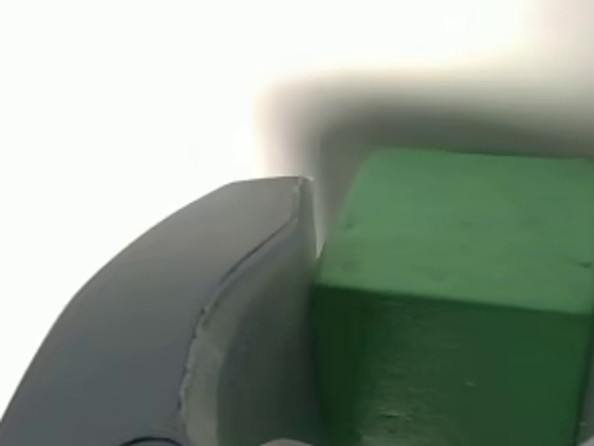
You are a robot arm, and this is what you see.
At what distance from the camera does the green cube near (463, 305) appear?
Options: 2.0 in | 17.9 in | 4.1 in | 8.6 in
4.1 in

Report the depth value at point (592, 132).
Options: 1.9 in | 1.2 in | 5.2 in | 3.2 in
5.2 in

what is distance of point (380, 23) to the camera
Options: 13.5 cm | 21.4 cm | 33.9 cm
13.5 cm

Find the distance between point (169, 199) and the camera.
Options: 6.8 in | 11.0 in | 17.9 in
6.8 in

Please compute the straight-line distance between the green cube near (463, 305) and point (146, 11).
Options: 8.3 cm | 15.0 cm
8.3 cm

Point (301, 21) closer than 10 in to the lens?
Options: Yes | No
Yes

